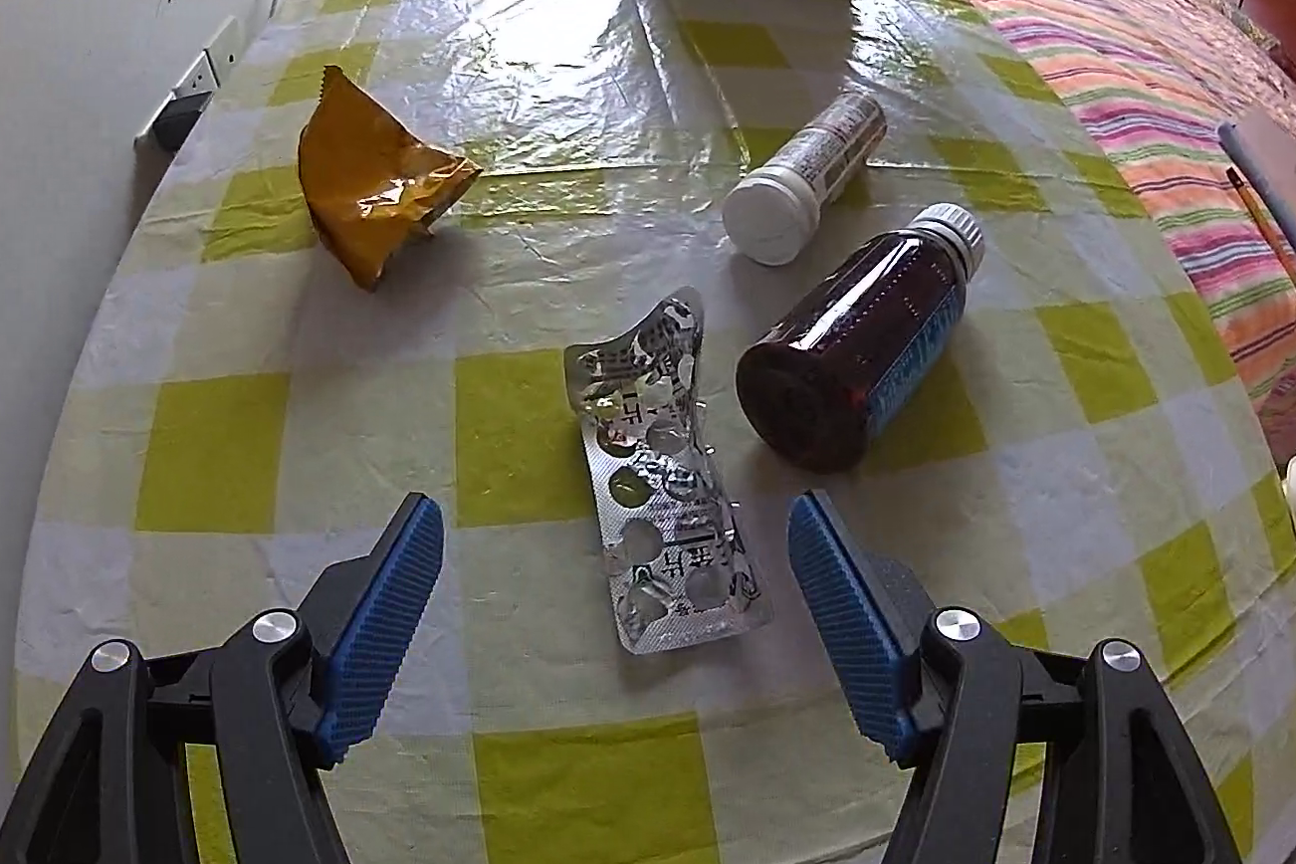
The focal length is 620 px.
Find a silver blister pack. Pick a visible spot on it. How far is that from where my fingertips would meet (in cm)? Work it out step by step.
Where the fingertips would meet: at (612, 513), depth ≈ 13.1 cm
Silver blister pack: at (663, 465), depth ≈ 16.7 cm
Forward = object depth - fingertip depth = 16.7 - 13.1 = 3.6 cm
Right of the fingertips ≈ 1.4 cm
Down from the fingertips ≈ -0.4 cm
Straight-line distance = sqrt(forward^2 + right^2 + down^2) = sqrt(3.6^2 + 1.4^2 + (-0.4)^2) = 3.9 cm
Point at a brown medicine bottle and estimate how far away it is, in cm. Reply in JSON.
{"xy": [859, 350], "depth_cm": 15.2}
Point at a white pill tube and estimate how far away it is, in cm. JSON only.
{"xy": [803, 178], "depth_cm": 20.2}
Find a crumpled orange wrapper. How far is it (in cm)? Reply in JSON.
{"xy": [371, 186], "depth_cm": 20.2}
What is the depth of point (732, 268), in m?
0.22
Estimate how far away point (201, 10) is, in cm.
50.5
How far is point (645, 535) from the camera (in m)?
0.16
